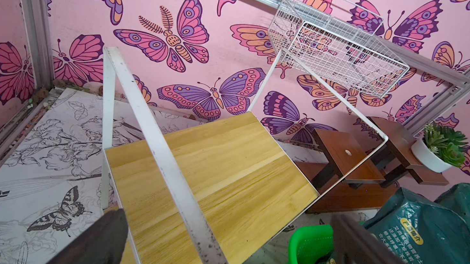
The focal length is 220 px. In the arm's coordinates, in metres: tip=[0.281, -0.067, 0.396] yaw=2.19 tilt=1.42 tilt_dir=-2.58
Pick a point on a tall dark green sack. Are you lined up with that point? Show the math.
Tall dark green sack: at (443, 246)
Where the gripper would land, going straight down: (210, 250)
Offset right in the picture ≈ 0.305 m
Offset up in the picture ≈ 0.064 m
Picture right, in the arm's axes = (cos(yaw), sin(yaw)) = (cos(2.19), sin(2.19)) = (-0.580, 0.814)
Picture up, in the arm's axes = (-sin(yaw), cos(yaw)) = (-0.814, -0.580)
Move = offset right × picture right + offset up × picture up = 0.305 × (-0.580, 0.814) + 0.064 × (-0.814, -0.580) = (-0.229, 0.211) m
New position = tip + move = (0.281, -0.067) + (-0.229, 0.211) = (0.052, 0.144) m
Distance to move = √((-0.229)² + 0.211²) = 0.311 m
Lined up (within 0.02 m)? 0.311 ≥ 0.02, so no
